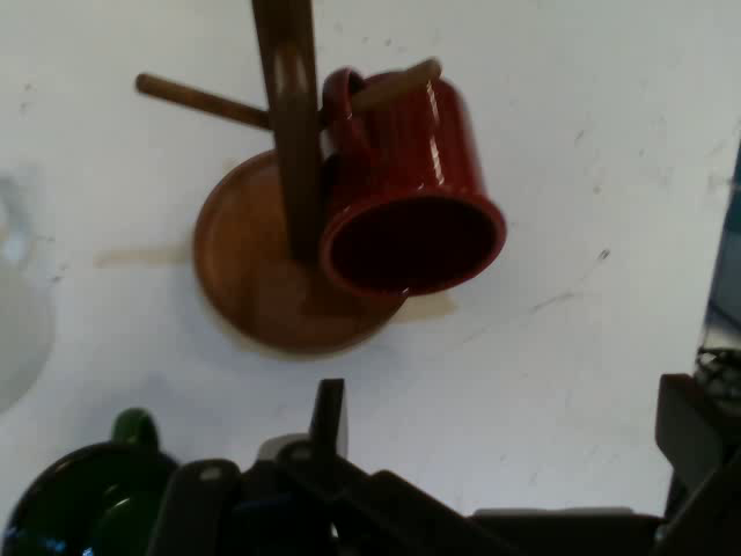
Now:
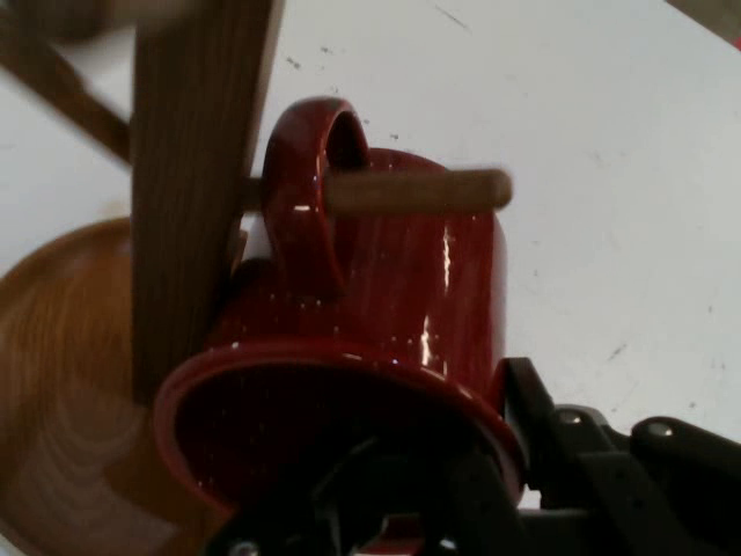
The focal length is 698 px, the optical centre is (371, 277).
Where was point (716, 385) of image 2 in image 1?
[655, 137]
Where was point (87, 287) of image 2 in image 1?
[240, 203]
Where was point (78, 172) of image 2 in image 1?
[204, 140]
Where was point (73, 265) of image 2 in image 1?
[229, 193]
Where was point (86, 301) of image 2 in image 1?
[243, 211]
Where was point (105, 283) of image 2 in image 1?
[249, 197]
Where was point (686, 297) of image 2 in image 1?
[624, 84]
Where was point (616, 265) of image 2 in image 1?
[569, 79]
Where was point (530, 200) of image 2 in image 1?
[497, 55]
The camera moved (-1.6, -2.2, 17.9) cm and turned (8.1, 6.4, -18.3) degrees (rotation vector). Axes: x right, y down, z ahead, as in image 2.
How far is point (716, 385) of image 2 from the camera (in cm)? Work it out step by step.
In image 1: (655, 137)
Lens distortion: small
Corrected for the turn = (655, 137) rotated by (-8.1, -6.4, 18.3) degrees = (579, 318)
Parallax in x = 579 - 716 = -137 px
Pixels from centre = 579 - 371 = 208 px
Depth = (focal length × move right - pixels from centre × move ahead) / parallax = (698 × (-1.6) - 208 × 17.9) / (-137) = (-1116.8 - 3723.2) / (-137) = -4840 / (-137) = 35.3 cm
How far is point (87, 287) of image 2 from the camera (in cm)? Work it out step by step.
In image 1: (240, 203)
Lens distortion: small
Corrected for the turn = (240, 203) rotated by (-8.1, -6.4, 18.3) degrees = (175, 249)
Parallax in x = 175 - 87 = 88 px
Pixels from centre = 175 - 371 = -196 px
Depth = (focal length × move right - pixels from centre × move ahead) / parallax = (698 × (-1.6) - (-196) × 17.9) / 88 = (-1116.8 - (-3508.4)) / 88 = 2391.6 / 88 = 27.2 cm
